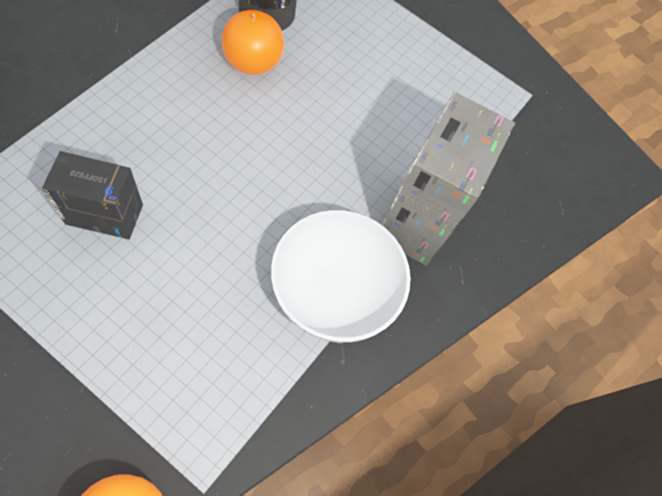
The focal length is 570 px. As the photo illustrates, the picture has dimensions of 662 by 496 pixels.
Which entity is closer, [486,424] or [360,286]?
[360,286]

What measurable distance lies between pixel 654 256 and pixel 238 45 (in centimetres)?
122.4

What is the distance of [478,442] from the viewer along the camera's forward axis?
1.185 metres

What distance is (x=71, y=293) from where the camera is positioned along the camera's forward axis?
58.0cm

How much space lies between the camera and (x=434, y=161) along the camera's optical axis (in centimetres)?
51.0

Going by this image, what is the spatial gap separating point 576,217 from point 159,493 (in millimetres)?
559

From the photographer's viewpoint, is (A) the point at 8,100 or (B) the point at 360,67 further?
(B) the point at 360,67

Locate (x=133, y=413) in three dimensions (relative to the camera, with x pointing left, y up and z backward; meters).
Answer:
(0.188, -0.158, -0.541)

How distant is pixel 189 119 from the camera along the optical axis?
68.3 cm

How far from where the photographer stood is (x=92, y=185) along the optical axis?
1.786 ft

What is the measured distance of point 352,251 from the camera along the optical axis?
2.061ft

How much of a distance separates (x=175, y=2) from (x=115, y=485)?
598mm

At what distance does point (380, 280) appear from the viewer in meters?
0.616

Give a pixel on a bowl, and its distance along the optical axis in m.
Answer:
(340, 276), 0.623 m

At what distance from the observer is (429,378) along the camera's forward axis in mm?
1227

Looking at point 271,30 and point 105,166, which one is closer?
point 105,166

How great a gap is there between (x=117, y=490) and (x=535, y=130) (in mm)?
637

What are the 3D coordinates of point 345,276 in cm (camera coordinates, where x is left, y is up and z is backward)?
(-1.6, -3.1, -62.3)

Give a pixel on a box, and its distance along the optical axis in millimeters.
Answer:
(93, 194), 541 millimeters
